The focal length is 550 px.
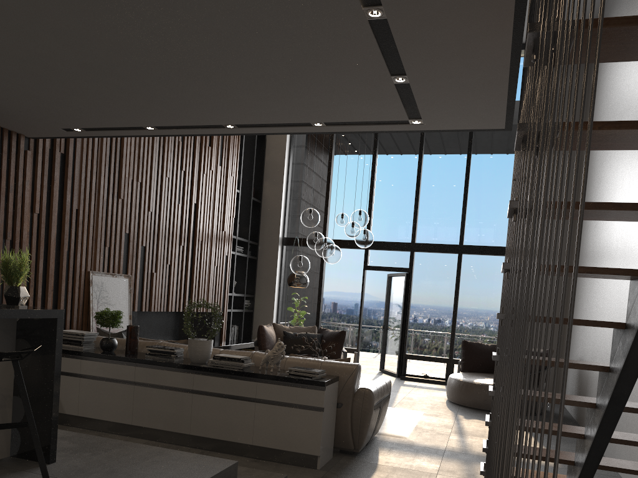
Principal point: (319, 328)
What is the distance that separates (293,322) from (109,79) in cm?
750

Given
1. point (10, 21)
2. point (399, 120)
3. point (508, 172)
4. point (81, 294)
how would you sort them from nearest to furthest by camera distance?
point (10, 21)
point (399, 120)
point (81, 294)
point (508, 172)

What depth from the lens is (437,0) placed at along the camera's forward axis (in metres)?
2.35

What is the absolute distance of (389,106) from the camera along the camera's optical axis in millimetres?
3636

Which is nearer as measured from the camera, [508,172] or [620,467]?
[620,467]

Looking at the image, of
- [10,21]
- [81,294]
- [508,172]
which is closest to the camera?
[10,21]

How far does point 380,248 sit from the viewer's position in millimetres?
10180

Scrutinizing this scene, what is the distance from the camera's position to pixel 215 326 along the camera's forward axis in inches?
185

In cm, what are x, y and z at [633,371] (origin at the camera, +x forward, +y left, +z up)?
(244, -141, -19)

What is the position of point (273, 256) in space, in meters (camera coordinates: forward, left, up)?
(10.65, 0.88, 1.40)

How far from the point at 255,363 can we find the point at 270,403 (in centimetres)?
57

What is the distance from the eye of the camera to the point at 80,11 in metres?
2.68

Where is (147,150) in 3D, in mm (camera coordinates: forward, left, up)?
(6884, 2159, 2242)

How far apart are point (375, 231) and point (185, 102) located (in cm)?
675

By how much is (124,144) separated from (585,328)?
6214 millimetres

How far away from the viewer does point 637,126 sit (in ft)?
5.89

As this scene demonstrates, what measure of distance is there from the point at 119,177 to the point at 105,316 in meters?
2.23

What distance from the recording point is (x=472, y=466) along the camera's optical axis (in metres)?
4.70

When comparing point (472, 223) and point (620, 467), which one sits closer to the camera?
point (620, 467)

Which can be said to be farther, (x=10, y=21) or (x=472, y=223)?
(x=472, y=223)

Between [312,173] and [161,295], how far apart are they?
458 cm

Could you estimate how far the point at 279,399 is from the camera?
4.34 meters

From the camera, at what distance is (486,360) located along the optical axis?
27.5 feet
